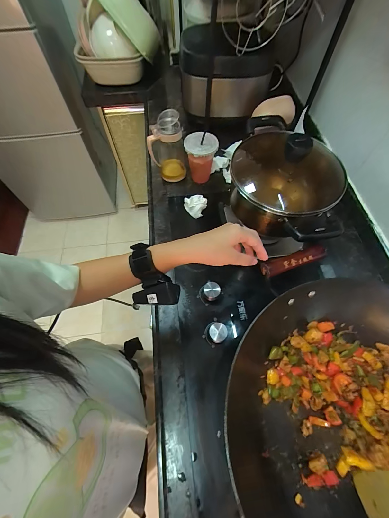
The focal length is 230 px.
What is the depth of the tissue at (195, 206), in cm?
63.8
